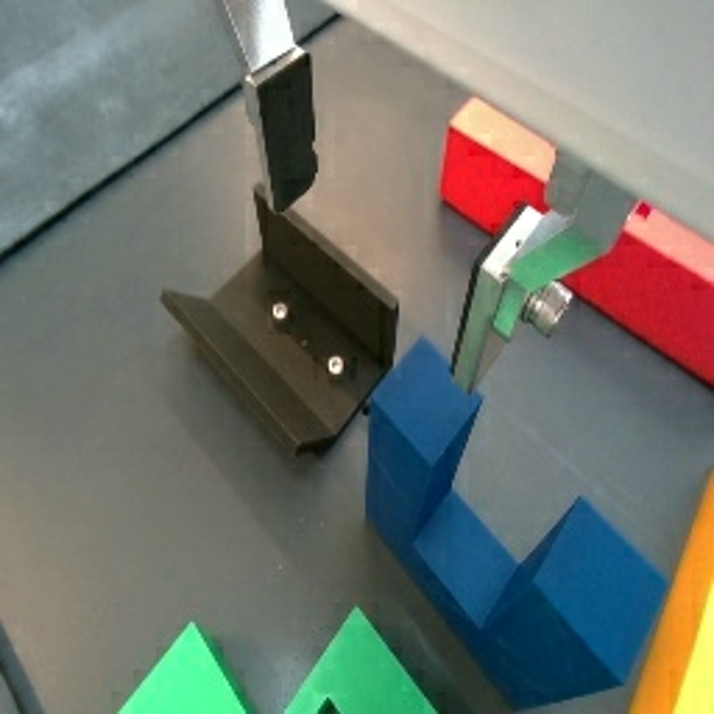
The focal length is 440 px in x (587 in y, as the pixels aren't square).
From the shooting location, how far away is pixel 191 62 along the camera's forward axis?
0.401 metres

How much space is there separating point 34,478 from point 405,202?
293 millimetres

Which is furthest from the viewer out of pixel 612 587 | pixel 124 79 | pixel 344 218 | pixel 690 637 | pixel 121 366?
pixel 124 79

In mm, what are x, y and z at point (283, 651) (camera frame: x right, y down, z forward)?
(-33, 110, 216)

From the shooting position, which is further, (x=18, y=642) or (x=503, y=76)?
(x=18, y=642)

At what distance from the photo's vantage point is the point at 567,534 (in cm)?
13.9

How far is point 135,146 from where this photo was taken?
1.236ft

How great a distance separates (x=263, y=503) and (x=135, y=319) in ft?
0.472

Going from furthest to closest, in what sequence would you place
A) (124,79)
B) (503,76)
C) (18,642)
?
(124,79) > (18,642) > (503,76)

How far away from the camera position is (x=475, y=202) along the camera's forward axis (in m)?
0.330

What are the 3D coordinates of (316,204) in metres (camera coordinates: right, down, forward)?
(-0.026, -0.092, 0.354)

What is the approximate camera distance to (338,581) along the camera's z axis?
229mm

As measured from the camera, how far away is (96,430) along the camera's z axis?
0.883ft

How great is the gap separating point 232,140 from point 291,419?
9.58 inches

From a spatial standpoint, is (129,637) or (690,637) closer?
(690,637)

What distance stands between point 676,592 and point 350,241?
256mm

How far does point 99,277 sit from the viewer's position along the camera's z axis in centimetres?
32.4

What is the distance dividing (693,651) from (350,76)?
16.56 inches

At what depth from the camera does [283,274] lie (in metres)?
0.313

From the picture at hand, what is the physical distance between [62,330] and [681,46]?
34.9 cm

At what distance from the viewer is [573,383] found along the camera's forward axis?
279mm

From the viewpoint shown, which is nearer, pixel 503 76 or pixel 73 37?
pixel 503 76

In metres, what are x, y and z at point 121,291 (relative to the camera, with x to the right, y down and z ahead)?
(-0.167, -0.036, 0.317)
